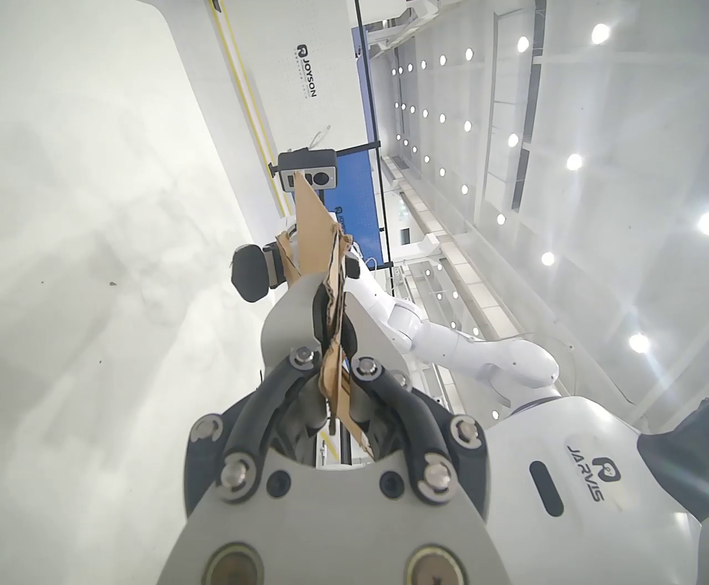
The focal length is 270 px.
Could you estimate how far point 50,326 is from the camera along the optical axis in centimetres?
17.9

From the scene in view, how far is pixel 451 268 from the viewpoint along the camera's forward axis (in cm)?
659.3

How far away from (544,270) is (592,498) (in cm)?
543.3

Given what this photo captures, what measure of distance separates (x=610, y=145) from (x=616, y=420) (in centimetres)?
465.1

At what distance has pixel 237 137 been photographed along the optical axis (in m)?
2.09

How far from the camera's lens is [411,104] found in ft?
23.07

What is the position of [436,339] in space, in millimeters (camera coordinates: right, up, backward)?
(220, -94, -593)

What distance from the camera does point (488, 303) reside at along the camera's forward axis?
565.8 centimetres

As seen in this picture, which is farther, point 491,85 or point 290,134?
point 491,85

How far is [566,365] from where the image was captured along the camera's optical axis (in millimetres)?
4412

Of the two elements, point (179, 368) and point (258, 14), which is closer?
point (179, 368)

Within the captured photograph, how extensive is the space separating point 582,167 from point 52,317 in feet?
17.54

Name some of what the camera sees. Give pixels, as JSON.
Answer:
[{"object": "carton", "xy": [313, 232]}]

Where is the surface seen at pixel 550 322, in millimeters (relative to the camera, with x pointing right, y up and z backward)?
(3760, -448, -4552)

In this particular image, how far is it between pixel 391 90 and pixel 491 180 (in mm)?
4083

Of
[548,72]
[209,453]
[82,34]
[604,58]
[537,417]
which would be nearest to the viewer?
[209,453]

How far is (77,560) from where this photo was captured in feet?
0.49

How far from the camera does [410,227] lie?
280.51 inches
